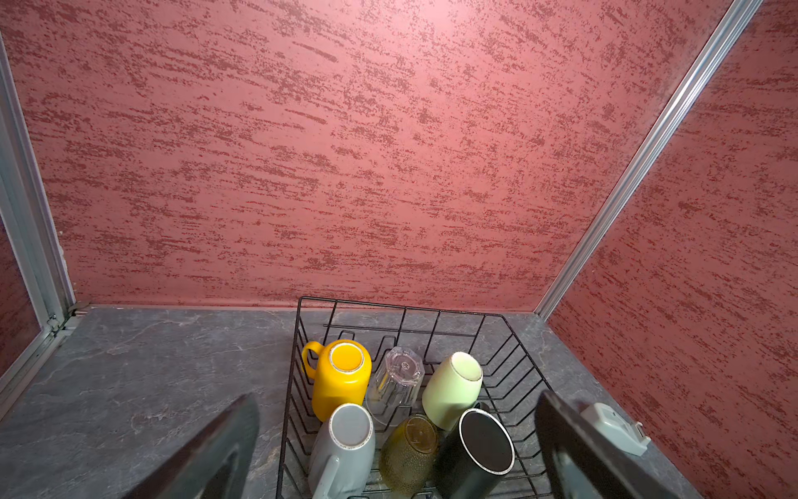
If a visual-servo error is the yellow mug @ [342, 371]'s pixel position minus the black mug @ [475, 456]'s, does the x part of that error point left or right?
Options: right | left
left
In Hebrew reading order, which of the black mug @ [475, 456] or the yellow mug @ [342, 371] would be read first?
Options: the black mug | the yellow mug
the black mug
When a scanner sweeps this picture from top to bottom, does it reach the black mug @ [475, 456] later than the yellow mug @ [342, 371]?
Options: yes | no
yes
